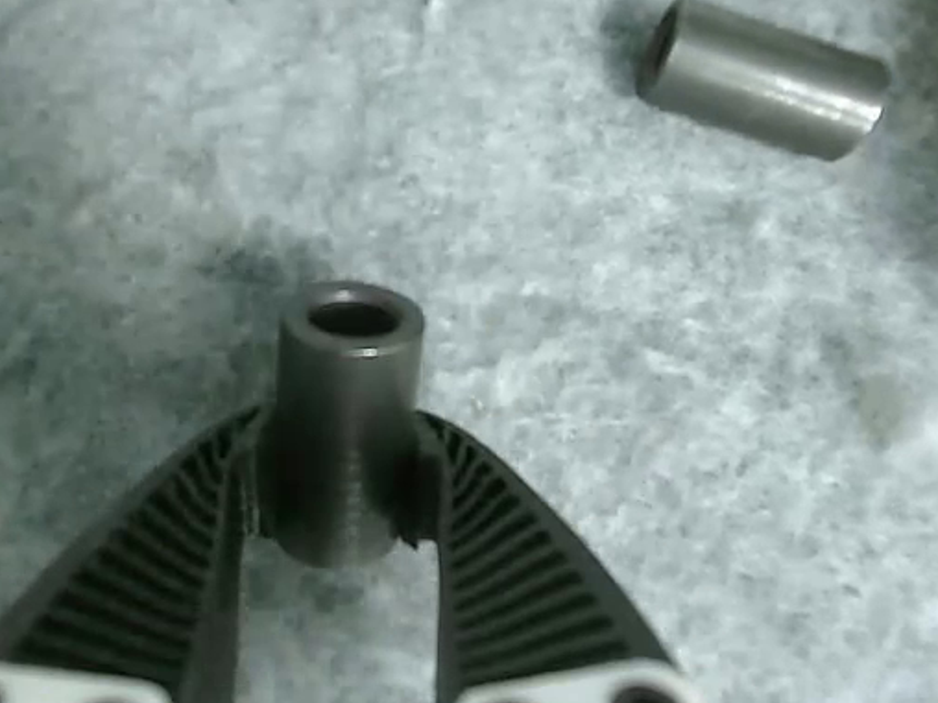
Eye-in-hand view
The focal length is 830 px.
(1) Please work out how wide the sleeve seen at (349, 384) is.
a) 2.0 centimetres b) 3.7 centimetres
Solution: a)
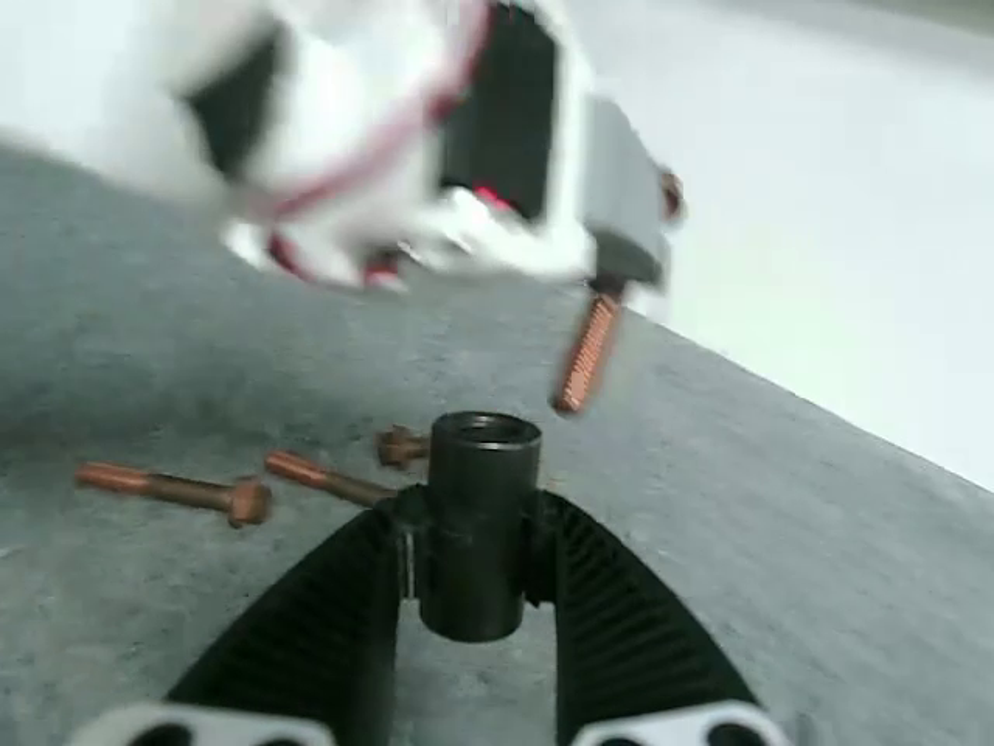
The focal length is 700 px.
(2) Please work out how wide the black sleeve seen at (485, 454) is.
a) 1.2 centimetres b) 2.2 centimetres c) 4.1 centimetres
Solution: b)
